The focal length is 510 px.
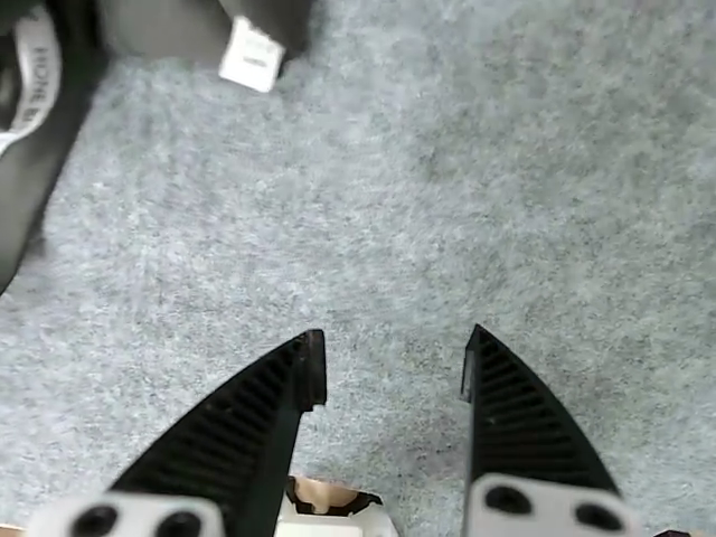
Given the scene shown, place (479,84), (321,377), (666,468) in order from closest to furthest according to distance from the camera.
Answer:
1. (321,377)
2. (479,84)
3. (666,468)

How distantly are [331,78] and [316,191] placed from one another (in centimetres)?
3.7

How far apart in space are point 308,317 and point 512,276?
79 millimetres

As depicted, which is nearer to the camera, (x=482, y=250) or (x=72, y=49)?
(x=72, y=49)

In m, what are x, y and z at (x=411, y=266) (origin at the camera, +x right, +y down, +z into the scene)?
(0.024, 0.002, 0.187)

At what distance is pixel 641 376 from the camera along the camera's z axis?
213 millimetres

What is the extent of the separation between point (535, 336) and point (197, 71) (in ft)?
0.513

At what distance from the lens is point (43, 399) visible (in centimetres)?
23.0

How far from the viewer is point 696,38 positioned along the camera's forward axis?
14.4cm

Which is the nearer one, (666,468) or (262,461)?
(262,461)

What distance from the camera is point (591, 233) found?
17.8 cm

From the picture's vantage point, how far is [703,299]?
0.629ft

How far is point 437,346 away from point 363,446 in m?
0.069

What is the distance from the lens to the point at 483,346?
12.0 cm

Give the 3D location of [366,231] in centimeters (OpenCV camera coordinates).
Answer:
(0.7, -1.1, 18.0)

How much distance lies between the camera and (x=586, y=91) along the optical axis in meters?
0.152

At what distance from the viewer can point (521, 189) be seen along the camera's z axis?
0.557ft
